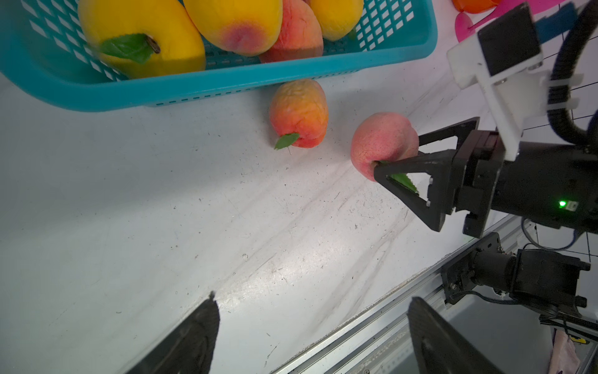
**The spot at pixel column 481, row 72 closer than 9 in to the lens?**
Yes.

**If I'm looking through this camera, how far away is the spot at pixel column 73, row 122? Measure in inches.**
Its depth is about 7.2 in.

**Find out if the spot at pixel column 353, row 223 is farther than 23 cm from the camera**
Yes.

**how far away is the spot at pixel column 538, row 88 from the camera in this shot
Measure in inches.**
Around 5.3 in.

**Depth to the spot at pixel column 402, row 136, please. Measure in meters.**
The camera is 0.213 m from the spot at pixel column 402, row 136.

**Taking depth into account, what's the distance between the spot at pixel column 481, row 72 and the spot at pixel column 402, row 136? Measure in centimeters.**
It comes to 7.6 cm.

